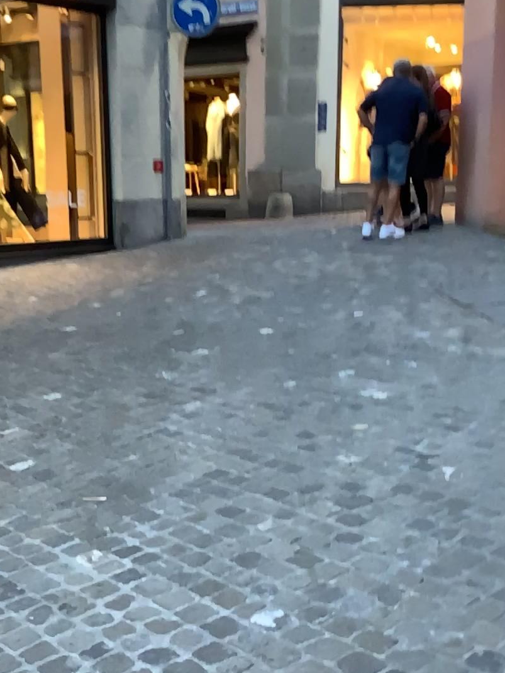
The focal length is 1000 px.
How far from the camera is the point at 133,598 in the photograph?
2824 mm

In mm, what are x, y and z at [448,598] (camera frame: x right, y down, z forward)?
(525, 700, 2675)

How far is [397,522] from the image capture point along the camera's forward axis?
3.21 m

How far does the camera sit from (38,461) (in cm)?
415

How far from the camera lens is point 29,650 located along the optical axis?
2.56m

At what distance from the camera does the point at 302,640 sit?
252 centimetres

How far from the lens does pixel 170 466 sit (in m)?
3.95

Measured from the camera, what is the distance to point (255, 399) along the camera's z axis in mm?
4806

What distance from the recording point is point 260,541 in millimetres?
3154

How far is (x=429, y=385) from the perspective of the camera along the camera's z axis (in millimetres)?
4769
